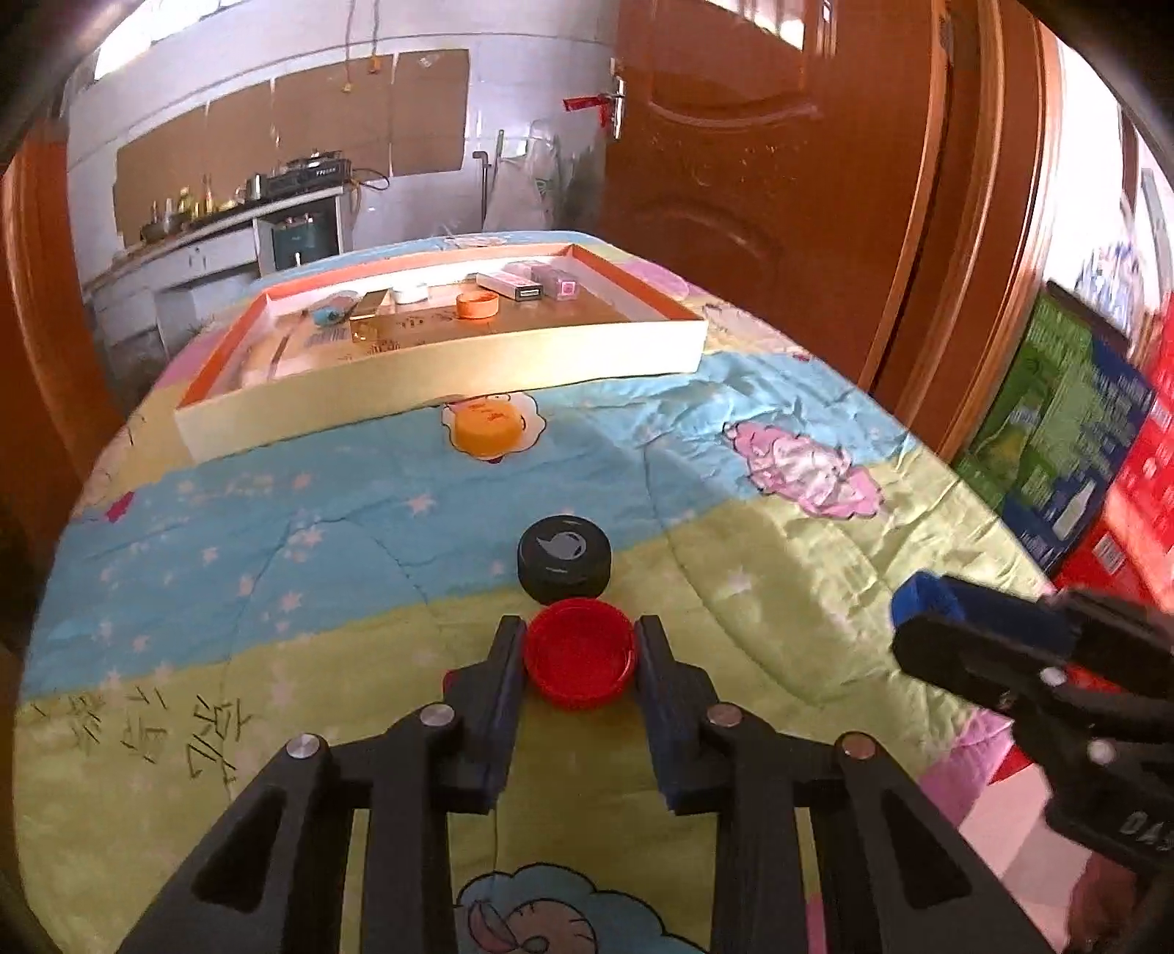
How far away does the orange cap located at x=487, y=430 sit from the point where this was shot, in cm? 18.4 centimeters
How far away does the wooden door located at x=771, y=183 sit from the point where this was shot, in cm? 51.9 centimeters
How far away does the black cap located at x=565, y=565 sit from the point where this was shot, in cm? 13.4 centimeters
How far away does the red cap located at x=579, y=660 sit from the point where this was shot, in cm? 11.5 centimeters
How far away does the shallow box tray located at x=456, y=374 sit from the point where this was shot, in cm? 20.7 centimeters
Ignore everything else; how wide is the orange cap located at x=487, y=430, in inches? 1.3 inches
